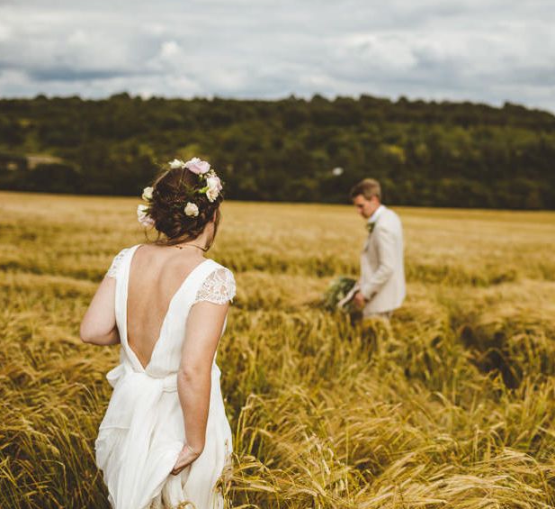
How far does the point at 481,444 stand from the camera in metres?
3.72

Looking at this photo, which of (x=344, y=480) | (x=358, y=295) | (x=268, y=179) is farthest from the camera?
(x=268, y=179)

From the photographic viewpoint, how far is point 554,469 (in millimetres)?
3167

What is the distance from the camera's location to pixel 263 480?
256cm

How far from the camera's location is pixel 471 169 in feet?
214

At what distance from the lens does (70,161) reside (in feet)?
188

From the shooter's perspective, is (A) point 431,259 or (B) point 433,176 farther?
(B) point 433,176

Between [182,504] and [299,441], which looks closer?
[182,504]

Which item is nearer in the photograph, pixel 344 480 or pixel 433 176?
pixel 344 480

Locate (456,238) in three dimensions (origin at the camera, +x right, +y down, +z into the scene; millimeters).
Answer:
(7918, -715, 22710)

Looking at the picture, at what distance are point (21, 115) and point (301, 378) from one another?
3453 inches

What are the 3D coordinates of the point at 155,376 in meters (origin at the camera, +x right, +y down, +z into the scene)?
(-0.55, 0.55, 2.35)

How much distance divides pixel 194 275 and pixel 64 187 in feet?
175

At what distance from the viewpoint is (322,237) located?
19.7m

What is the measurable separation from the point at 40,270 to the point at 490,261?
1199 cm

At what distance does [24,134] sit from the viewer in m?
69.8

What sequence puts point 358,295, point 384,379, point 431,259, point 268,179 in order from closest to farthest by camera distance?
point 384,379
point 358,295
point 431,259
point 268,179

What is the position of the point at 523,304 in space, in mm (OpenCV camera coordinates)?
(3536, 725, 7352)

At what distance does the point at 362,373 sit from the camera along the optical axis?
16.0ft

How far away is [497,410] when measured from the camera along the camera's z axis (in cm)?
423

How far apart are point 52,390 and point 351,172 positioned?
58080 millimetres

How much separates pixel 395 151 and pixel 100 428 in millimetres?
68934

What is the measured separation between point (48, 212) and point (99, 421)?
24.2 meters
